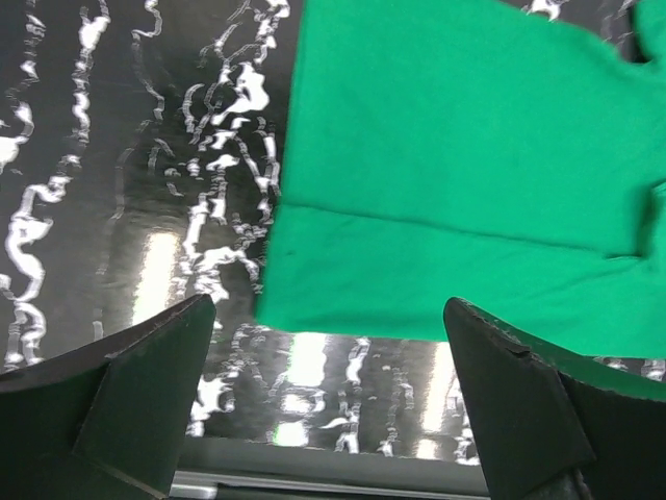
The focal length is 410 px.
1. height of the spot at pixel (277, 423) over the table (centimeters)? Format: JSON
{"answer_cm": 0.0}
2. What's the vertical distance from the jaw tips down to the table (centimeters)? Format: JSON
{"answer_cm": 20.3}
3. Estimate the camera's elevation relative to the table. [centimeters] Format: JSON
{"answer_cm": 34.8}
